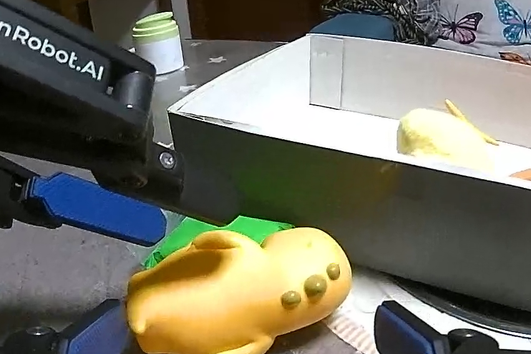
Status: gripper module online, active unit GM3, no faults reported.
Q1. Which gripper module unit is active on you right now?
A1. Unit GM3

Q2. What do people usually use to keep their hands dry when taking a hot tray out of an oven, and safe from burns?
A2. Oven mitts

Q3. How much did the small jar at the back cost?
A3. I can't tell the jar's price from a photo.

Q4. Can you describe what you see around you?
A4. A smooth orange-yellow toy with green bumps lies close to me, with something bright green behind it. Beyond it is an open box, white inside, holding a yellow object. A small jar with a green lid and some butterfly-patterned fabric are in the background.

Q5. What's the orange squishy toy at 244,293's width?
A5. 5.4cm

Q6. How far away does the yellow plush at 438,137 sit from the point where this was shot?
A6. 23.2cm

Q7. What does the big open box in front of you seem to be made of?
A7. Cardboard

